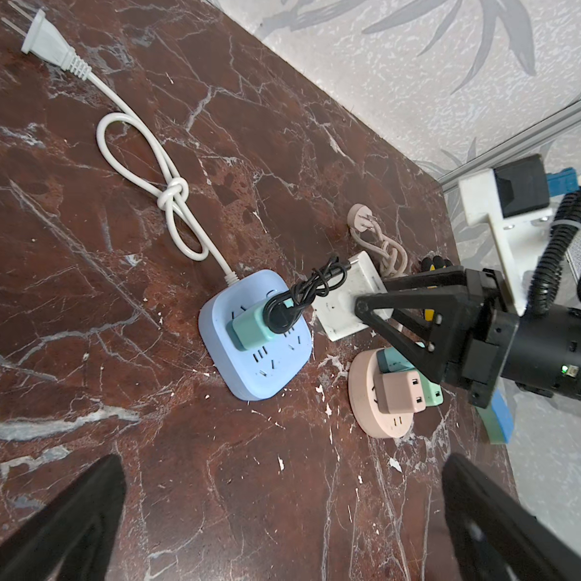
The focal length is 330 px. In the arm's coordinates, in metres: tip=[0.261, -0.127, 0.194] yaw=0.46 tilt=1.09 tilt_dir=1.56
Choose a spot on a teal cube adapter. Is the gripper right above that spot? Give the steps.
Teal cube adapter: at (247, 327)
Spot straight below the gripper: (105, 461)
Offset right in the picture ≈ 0.067 m
Offset up in the picture ≈ 0.085 m
Picture right, in the arm's axes = (cos(yaw), sin(yaw)) = (cos(0.46), sin(0.46)) = (0.896, 0.444)
Picture up, in the arm's axes = (-sin(yaw), cos(yaw)) = (-0.444, 0.896)
Move = offset right * picture right + offset up * picture up = 0.067 * (0.896, 0.444) + 0.085 * (-0.444, 0.896) = (0.022, 0.106) m
Goal = tip + move = (0.261, -0.127) + (0.022, 0.106) = (0.283, -0.021) m
Distance to move = sqrt(0.022^2 + 0.106^2) = 0.108 m
Lined up (within 0.02 m)? 0.108 >= 0.02, so no
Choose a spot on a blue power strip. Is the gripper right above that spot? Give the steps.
Blue power strip: at (258, 371)
Spot straight below the gripper: (105, 461)
Offset right in the picture ≈ 0.100 m
Offset up in the picture ≈ 0.063 m
Picture right, in the arm's axes = (cos(yaw), sin(yaw)) = (cos(0.46), sin(0.46)) = (0.896, 0.444)
Picture up, in the arm's axes = (-sin(yaw), cos(yaw)) = (-0.444, 0.896)
Move = offset right * picture right + offset up * picture up = 0.100 * (0.896, 0.444) + 0.063 * (-0.444, 0.896) = (0.062, 0.101) m
Goal = tip + move = (0.261, -0.127) + (0.062, 0.101) = (0.323, -0.026) m
Distance to move = sqrt(0.062^2 + 0.101^2) = 0.119 m
Lined up (within 0.02 m)? 0.119 >= 0.02, so no
